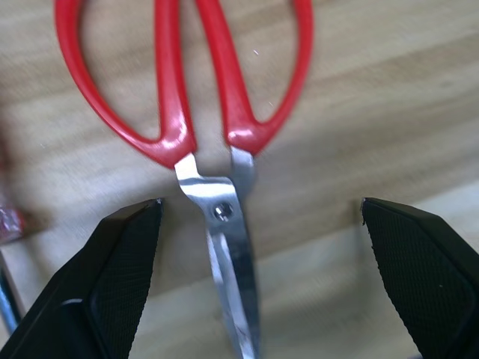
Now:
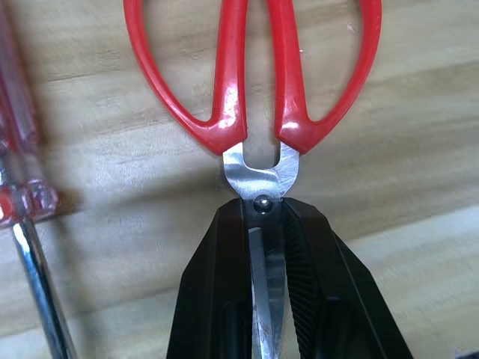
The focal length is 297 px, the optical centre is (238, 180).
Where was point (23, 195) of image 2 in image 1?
out of view
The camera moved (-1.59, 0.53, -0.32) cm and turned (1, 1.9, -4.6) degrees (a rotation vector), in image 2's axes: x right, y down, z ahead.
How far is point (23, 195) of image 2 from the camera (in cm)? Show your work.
In image 1: out of view, so can't triangulate
Estimated depth ≈ 9.5 cm
